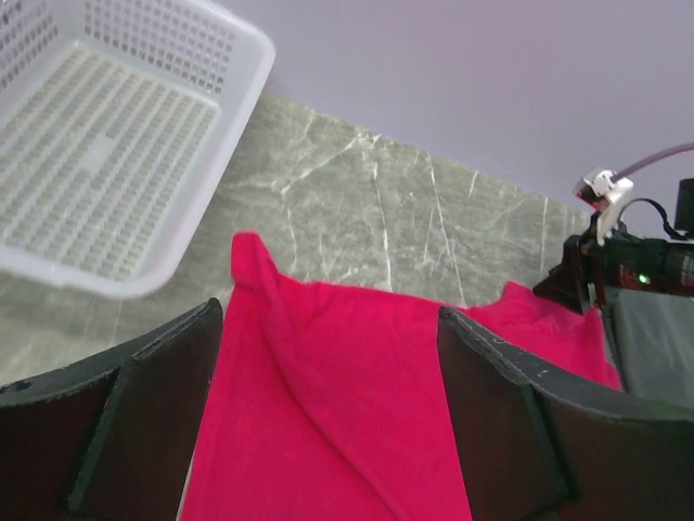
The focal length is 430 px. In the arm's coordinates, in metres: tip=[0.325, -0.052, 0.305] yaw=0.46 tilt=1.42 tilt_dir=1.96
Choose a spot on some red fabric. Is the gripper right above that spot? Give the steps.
Red fabric: at (326, 423)
Where the gripper would land: (209, 427)
Error right in the picture ≈ 0.112 m
Error up in the picture ≈ 0.012 m
Picture right, in the arm's axes = (cos(yaw), sin(yaw)) = (cos(0.46), sin(0.46)) = (0.896, 0.444)
Picture up, in the arm's axes = (-sin(yaw), cos(yaw)) = (-0.444, 0.896)
Move = error right × picture right + error up × picture up = 0.112 × (0.896, 0.444) + 0.012 × (-0.444, 0.896) = (0.095, 0.060) m
New position = tip + move = (0.325, -0.052) + (0.095, 0.060) = (0.420, 0.008) m
Length of the move = √(0.095² + 0.060²) = 0.112 m
Lined up (within 0.02 m)? 0.112 ≥ 0.02, so no
